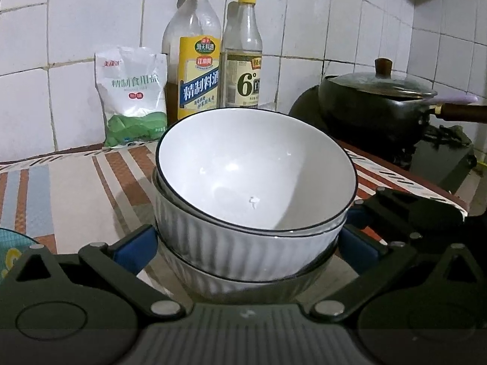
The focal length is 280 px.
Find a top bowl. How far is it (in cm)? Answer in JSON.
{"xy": [256, 169], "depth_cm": 20.6}
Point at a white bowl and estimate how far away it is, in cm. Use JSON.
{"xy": [237, 254], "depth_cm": 12.0}
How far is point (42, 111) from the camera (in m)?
0.330
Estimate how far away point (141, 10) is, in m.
0.364
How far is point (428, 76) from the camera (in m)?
0.924
